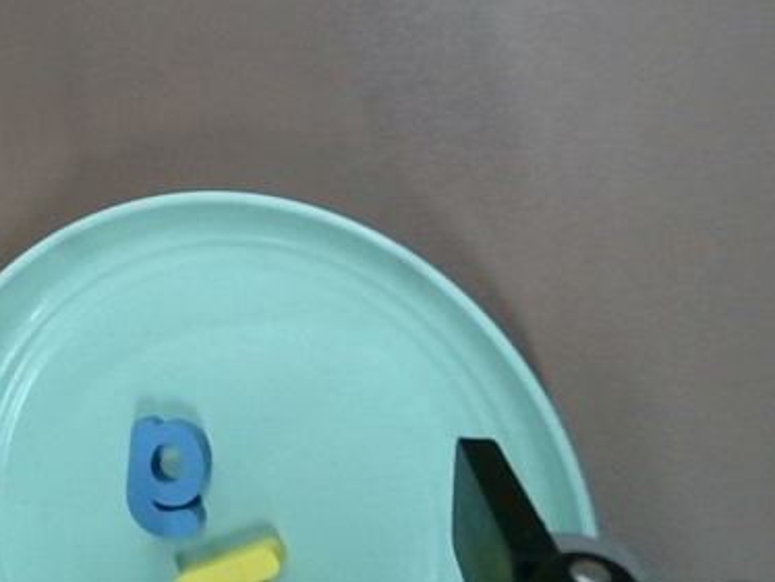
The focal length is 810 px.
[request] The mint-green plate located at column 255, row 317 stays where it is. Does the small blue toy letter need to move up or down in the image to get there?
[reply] up
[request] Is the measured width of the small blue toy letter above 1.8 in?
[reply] no
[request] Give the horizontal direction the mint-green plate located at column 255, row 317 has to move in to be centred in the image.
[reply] right
